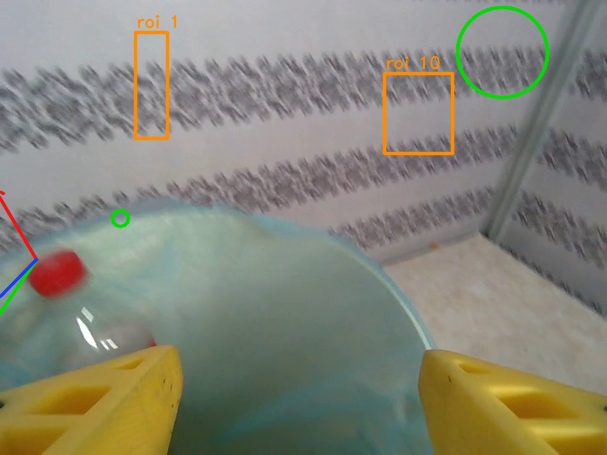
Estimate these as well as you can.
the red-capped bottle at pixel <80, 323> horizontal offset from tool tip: Left by 15 cm.
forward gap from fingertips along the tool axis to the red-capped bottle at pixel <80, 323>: 13 cm.
